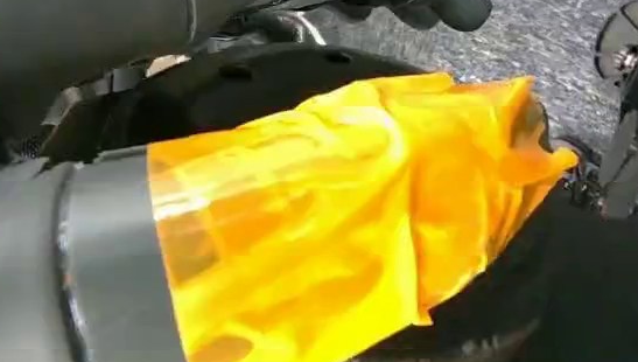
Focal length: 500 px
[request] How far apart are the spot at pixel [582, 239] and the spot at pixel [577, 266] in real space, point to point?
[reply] about 1.7cm
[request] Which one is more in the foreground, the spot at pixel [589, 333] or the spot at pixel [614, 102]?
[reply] the spot at pixel [589, 333]
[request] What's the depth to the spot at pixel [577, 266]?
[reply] about 18.2cm
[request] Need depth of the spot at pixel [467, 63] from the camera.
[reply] about 70.7cm
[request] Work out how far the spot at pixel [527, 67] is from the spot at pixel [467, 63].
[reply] about 9.6cm
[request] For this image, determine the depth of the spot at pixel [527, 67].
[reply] about 63.5cm
